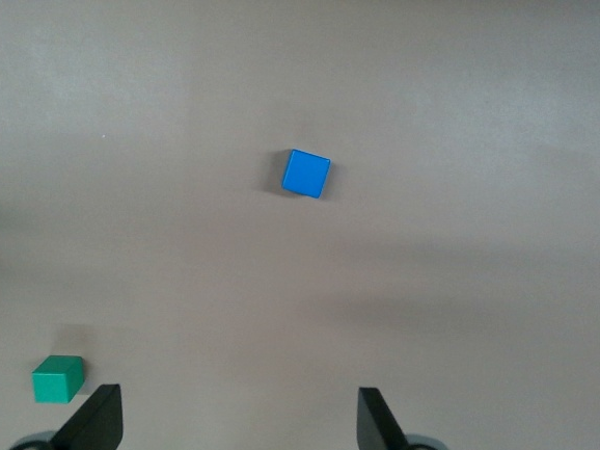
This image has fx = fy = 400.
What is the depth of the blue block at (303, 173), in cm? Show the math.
Physical size ~ 5.2 cm
Edge pixels: (285, 168), (325, 179)
Size in pixels = sqrt((325 - 285)**2 + (179 - 168)**2) = 41 px
Depth = focal length * physical size / size in pixels = 400 * 5.2 / 41 = 50.7 cm
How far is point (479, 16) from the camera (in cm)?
49.8
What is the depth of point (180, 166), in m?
0.538
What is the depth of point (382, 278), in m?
0.583
